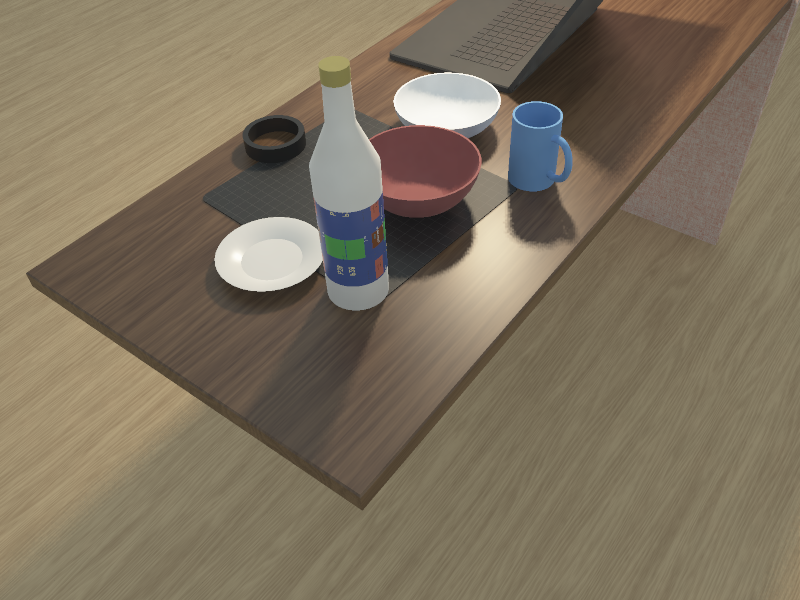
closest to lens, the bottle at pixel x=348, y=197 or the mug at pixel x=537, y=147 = The bottle.
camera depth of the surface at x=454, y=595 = 1314 mm.
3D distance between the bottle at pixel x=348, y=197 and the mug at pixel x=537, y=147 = 334 mm.
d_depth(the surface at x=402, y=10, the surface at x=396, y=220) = 1855 mm.
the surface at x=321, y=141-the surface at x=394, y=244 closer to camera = The surface at x=321, y=141.
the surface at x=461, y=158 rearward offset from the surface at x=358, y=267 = 197 mm.
